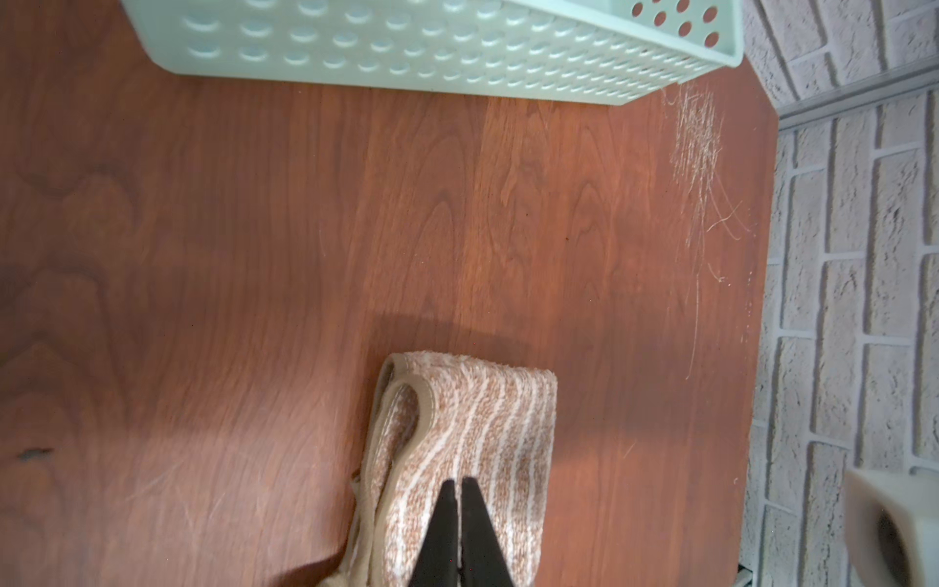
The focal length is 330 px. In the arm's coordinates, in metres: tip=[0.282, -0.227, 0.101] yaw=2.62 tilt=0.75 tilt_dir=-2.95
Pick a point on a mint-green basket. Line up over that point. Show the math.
Mint-green basket: at (598, 52)
Spot straight below the gripper: (380, 418)
Offset right in the picture ≈ 0.097 m
Offset up in the picture ≈ 0.166 m
Picture right, in the arm's axes = (cos(yaw), sin(yaw)) = (cos(2.62), sin(2.62)) = (-0.867, 0.498)
Picture up, in the arm's axes = (-sin(yaw), cos(yaw)) = (-0.498, -0.867)
Move = offset right × picture right + offset up × picture up = 0.097 × (-0.867, 0.498) + 0.166 × (-0.498, -0.867) = (-0.167, -0.096) m
Target = tip + move = (0.282, -0.227) + (-0.167, -0.096) = (0.115, -0.323) m
Length of the move = √((-0.167)² + (-0.096)²) = 0.193 m
Lined up before moving (within 0.02 m)? 0.193 ≥ 0.02, so no
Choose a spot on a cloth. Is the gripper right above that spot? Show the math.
Cloth: at (461, 412)
Spot straight below the gripper: (380, 418)
Offset right in the picture ≈ 0.037 m
Offset up in the picture ≈ -0.002 m
Picture right, in the arm's axes = (cos(yaw), sin(yaw)) = (cos(2.62), sin(2.62)) = (-0.867, 0.498)
Picture up, in the arm's axes = (-sin(yaw), cos(yaw)) = (-0.498, -0.867)
Move = offset right × picture right + offset up × picture up = 0.037 × (-0.867, 0.498) + (-0.002) × (-0.498, -0.867) = (-0.031, 0.020) m
Target = tip + move = (0.282, -0.227) + (-0.031, 0.020) = (0.251, -0.207) m
Length of the move = √((-0.031)² + 0.020²) = 0.037 m
Lined up (within 0.02 m)? 0.037 ≥ 0.02, so no
